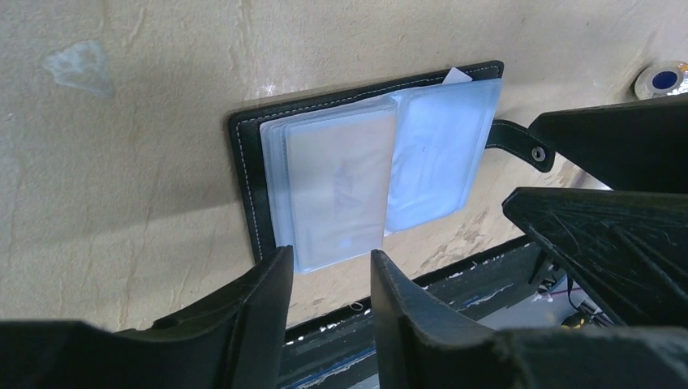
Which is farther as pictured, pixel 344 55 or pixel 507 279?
pixel 507 279

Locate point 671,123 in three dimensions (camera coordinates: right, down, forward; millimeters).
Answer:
(147, -34, 157)

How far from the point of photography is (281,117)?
0.474ft

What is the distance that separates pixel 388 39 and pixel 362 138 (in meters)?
0.046

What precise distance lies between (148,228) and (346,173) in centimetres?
9.1

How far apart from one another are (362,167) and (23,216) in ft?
0.438

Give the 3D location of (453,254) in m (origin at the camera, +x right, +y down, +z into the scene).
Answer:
(0.093, 0.051, 0.313)

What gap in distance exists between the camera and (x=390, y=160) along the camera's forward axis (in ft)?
0.589

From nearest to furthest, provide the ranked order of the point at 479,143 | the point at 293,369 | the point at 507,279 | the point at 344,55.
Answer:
the point at 344,55, the point at 479,143, the point at 293,369, the point at 507,279

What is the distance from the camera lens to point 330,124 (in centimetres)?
15.1

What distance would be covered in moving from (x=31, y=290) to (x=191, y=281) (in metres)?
0.061

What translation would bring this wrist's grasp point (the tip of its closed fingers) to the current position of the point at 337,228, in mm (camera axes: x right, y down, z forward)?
(1, -7, 44)

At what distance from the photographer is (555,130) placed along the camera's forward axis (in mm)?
185

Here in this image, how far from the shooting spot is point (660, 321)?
12.4 cm

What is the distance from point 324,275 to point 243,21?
0.520 feet

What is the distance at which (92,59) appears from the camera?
106 millimetres

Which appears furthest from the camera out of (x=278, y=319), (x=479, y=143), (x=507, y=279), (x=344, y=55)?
(x=507, y=279)

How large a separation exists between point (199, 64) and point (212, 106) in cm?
1.6

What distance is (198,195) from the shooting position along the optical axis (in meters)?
0.151

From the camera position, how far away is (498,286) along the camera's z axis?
408 mm

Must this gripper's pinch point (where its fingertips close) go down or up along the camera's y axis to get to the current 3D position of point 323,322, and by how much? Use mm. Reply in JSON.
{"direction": "down", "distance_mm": 71}

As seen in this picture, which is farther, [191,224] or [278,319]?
[191,224]

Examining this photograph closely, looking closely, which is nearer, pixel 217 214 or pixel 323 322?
pixel 217 214

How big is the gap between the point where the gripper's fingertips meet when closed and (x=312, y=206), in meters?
0.035

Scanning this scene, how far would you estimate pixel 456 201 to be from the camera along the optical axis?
23.8 centimetres

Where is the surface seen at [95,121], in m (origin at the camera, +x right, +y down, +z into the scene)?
(-0.085, -0.026, 0.116)

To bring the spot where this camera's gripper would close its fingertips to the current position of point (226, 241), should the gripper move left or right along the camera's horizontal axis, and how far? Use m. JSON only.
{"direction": "left", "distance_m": 0.053}
